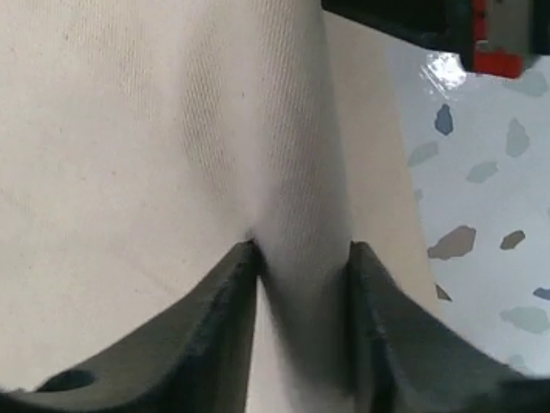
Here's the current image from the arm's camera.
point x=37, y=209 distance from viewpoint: 22 centimeters.
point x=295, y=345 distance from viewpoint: 15 centimeters.
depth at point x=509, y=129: 20 centimeters.
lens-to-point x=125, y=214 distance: 21 centimeters.
